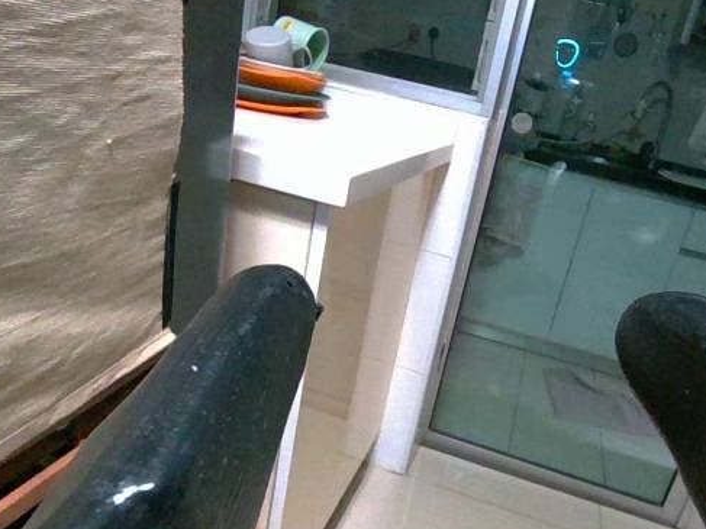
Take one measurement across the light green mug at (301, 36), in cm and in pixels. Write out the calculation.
Physical span ~ 6.2 cm
Endpoints: (294, 56), (307, 22)
Span in the image = sqrt((307 - 294)**2 + (56 - 22)**2) = 36 px
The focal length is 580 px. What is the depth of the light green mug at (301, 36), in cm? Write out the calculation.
Distance from the camera = focal length * physical span / span in the image = 580 * 6.2 / 36 = 99.9 cm
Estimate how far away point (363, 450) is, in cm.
107.8
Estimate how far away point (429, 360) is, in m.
1.12
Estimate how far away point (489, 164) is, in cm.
109.6
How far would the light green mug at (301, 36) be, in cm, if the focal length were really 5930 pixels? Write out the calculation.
Distance from the camera = focal length * physical span / span in the image = 5930 * 6.2 / 36 = 1021.3 cm
